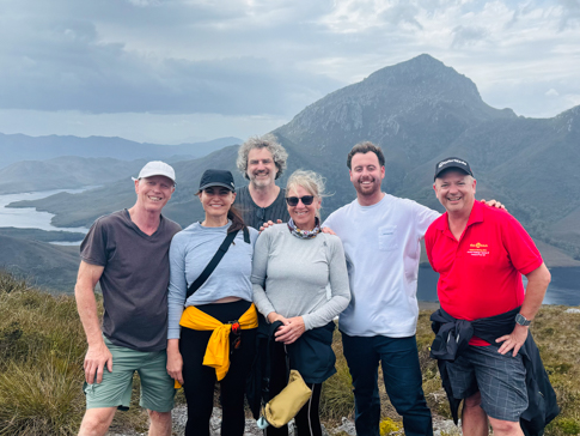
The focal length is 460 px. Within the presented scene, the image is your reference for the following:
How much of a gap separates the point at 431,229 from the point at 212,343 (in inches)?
70.9

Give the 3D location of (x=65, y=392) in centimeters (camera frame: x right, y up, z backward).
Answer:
(-227, -178, -488)

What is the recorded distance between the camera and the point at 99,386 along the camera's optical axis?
3.27 meters

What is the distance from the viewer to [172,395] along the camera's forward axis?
3.56m

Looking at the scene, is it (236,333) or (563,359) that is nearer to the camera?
(236,333)

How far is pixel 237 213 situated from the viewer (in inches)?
142

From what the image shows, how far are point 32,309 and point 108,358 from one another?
20.6 ft

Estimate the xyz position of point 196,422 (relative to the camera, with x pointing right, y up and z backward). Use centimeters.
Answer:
(-67, -149, -340)

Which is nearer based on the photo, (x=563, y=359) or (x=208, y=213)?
(x=208, y=213)

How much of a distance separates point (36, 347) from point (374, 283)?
4.99 meters

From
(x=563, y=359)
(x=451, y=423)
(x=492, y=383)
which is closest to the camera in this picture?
(x=492, y=383)

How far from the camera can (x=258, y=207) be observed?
4556 millimetres

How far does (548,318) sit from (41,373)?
2304cm

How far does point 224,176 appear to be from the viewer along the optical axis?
3558 millimetres

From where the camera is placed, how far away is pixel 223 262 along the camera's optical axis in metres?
3.37

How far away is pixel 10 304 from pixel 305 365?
754 cm

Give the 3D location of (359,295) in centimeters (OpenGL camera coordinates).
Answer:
(56, -62, -358)

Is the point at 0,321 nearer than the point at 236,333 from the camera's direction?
No

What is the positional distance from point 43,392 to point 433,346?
392 centimetres

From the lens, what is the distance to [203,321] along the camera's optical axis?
3.26 m

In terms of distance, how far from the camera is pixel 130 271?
3.37 meters

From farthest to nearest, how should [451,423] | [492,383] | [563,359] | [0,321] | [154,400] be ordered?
[563,359]
[0,321]
[451,423]
[154,400]
[492,383]

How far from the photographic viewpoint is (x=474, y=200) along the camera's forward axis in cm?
325
